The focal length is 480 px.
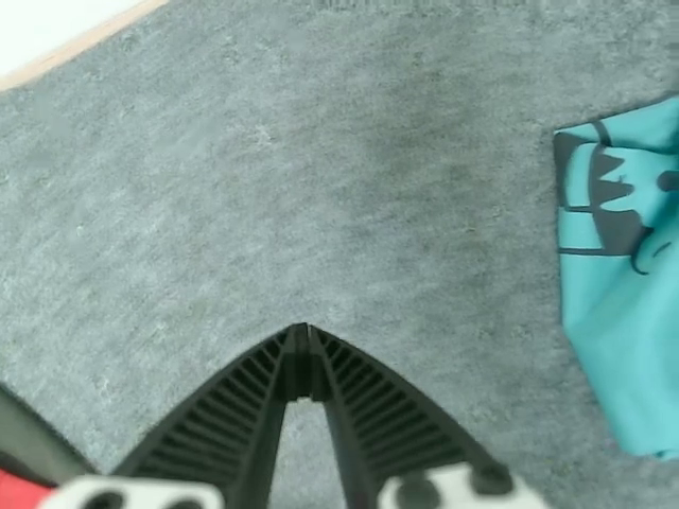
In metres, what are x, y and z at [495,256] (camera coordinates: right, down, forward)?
(0.080, 0.000, 0.243)

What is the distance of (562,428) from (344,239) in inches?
5.57

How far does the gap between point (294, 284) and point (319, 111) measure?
0.096m

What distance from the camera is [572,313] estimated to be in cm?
23.3

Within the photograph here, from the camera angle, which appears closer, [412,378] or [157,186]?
[412,378]

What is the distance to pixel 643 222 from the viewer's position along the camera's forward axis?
0.217 metres

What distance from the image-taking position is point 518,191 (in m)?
0.244

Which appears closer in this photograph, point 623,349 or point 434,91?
point 623,349

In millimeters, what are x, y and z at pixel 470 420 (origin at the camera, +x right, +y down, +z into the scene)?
(65, 81, 237)

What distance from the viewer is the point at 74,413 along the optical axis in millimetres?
266

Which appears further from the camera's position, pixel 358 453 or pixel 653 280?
pixel 653 280

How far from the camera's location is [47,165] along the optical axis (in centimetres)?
28.2

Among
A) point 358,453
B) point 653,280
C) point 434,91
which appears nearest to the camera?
point 358,453

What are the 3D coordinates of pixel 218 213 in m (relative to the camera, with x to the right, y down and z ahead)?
(-0.066, -0.023, 0.265)

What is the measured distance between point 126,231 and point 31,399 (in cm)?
10.9

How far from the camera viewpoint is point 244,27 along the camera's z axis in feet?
0.895

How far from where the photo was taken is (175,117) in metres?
0.274

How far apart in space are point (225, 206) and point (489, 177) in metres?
0.142

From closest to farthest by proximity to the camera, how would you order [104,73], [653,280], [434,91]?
1. [653,280]
2. [434,91]
3. [104,73]

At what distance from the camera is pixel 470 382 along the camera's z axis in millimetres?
239

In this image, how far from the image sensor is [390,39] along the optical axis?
0.261 metres

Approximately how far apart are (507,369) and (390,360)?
0.057 m

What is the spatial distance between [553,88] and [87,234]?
26.5cm
